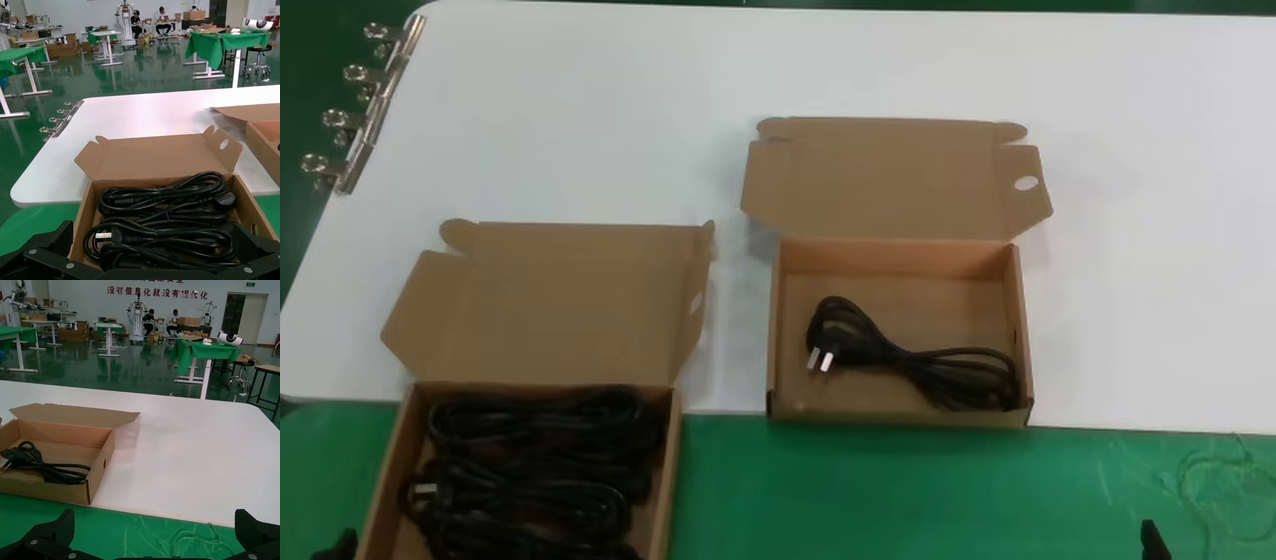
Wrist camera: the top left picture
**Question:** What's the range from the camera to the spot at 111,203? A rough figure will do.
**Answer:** 36 cm.

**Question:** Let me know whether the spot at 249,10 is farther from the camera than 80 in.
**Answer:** Yes.

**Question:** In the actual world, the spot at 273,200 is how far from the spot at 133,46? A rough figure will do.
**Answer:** 568 cm.

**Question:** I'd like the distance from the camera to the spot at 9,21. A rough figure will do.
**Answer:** 431 cm.

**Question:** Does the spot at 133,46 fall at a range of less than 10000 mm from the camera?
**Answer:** Yes.

